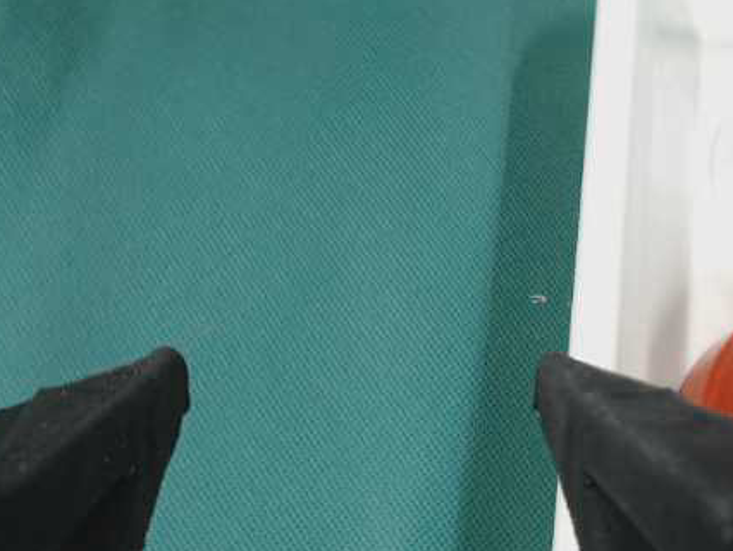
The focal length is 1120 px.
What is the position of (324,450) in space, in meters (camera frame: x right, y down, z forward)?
(-0.010, 0.041, 0.259)

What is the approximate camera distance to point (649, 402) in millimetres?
124

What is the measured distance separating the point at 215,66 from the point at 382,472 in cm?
11.3

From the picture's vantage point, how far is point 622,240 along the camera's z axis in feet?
0.790

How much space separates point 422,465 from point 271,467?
0.116ft

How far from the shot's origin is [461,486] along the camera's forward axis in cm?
26.0

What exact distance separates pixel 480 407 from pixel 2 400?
111mm

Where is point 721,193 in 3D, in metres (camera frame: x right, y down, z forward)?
(0.093, -0.021, 0.292)

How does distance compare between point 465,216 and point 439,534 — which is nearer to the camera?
point 439,534

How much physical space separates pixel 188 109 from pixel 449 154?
0.068 m

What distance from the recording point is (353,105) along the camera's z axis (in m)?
0.293

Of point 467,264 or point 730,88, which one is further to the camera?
point 730,88

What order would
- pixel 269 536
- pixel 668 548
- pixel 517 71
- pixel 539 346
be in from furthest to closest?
1. pixel 517 71
2. pixel 539 346
3. pixel 269 536
4. pixel 668 548

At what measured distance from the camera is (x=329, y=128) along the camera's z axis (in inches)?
11.40

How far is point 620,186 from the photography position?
0.803 feet

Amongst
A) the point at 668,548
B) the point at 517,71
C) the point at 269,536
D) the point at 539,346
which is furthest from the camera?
the point at 517,71

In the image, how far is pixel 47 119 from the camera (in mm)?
281

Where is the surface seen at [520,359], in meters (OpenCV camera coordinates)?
(0.038, 0.020, 0.272)

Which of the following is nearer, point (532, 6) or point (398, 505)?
point (398, 505)

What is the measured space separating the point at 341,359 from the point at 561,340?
5.5 cm

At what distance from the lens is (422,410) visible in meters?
0.265

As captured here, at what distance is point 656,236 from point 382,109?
0.078m

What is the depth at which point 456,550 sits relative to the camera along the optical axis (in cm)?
25.4
